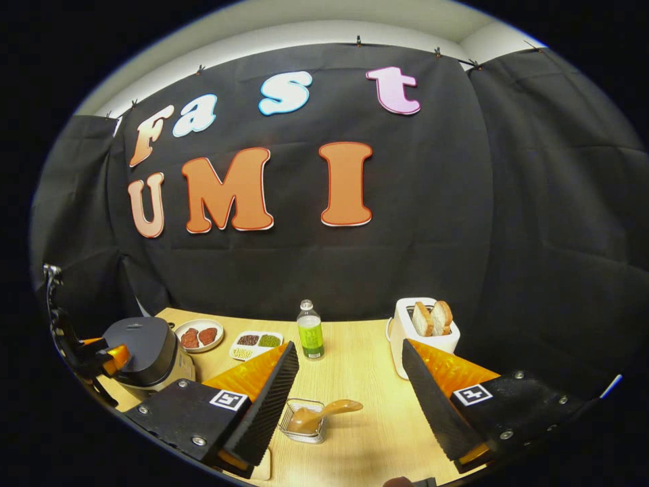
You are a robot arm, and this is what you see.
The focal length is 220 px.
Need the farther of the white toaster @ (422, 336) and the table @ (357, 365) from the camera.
The table, it's more distant.
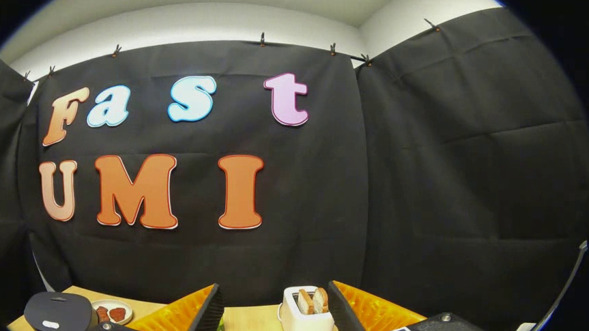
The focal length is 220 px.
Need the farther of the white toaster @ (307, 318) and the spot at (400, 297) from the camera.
The spot at (400, 297), it's more distant.
